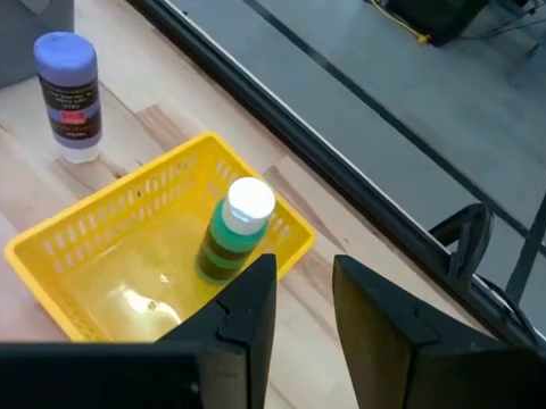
**how should u move the fingers to reach the purple bottle at (64, 51) (side, height, depth)**
0.13 m left, 0.06 m up, 0.14 m forward

**Does the green bottle at (241, 214) appear on the right-hand side relative to the gripper? Yes or no?**
no

**Would moving the gripper 0.071 m in its pointing direction leave it still before the green bottle at (241, 214)? Yes or no?**
yes

